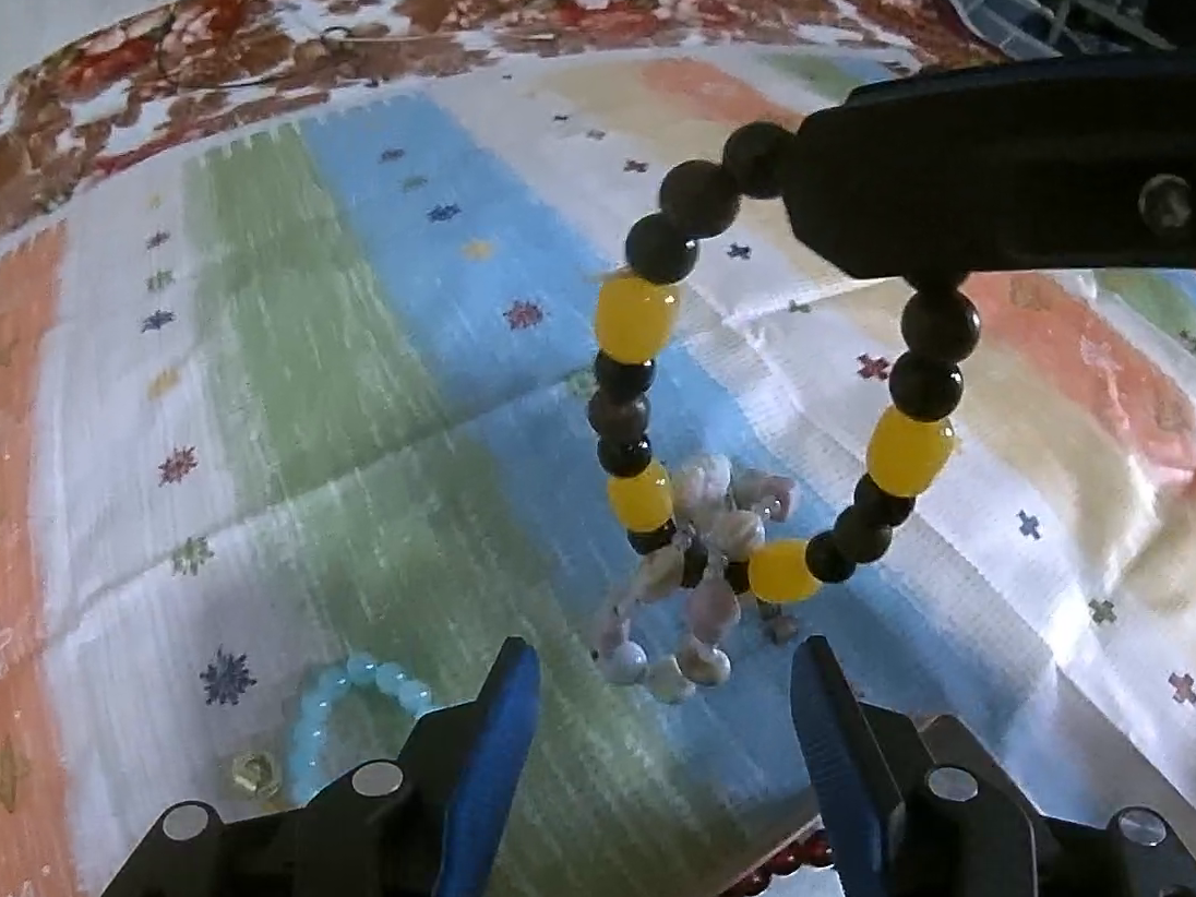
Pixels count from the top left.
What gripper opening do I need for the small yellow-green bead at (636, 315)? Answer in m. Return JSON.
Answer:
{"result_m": 0.012}
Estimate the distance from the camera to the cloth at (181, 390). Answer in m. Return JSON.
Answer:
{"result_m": 0.279}
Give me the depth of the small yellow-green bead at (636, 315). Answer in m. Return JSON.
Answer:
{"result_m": 0.095}
